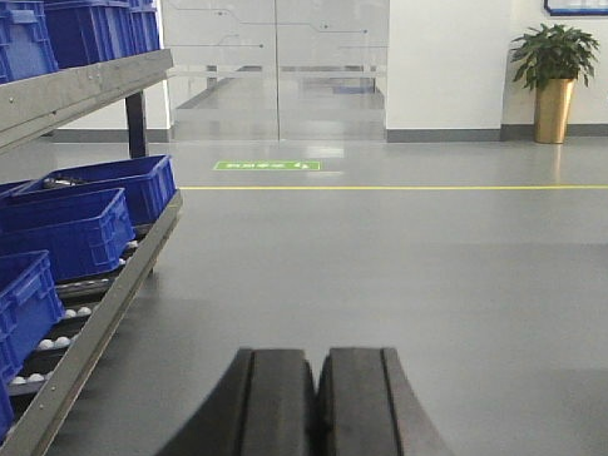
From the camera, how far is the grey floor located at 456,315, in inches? I'd estimate 84.4 inches.
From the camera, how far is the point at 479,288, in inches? I'd estimate 92.3 inches.
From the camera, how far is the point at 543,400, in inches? I'd estimate 66.1 inches.
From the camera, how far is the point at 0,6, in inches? I'd estimate 43.6 inches.
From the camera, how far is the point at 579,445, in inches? I'd estimate 59.5 inches.
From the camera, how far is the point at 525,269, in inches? I'd estimate 99.0 inches.
